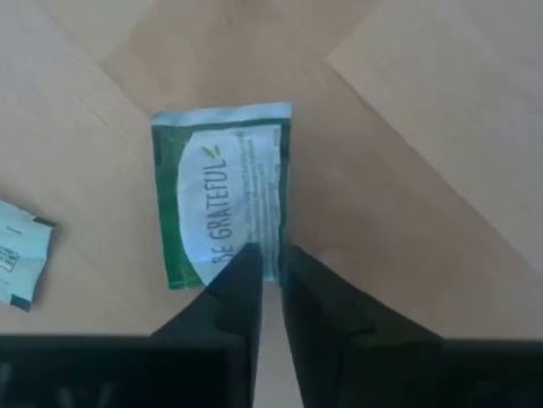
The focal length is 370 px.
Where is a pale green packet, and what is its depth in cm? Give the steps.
Position in the image: (221, 145)
Opposite edges: (158, 201), (287, 191)
Size in the image = √((287 - 158)² + (201 - 191)²) = 129 px
Physical size ≈ 3.6 cm
Depth = focal length · physical size / size in the image = 370 · 3.6 / 129 = 10.3 cm
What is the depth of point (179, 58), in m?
0.104
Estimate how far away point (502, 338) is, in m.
0.100
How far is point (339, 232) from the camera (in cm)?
10.3
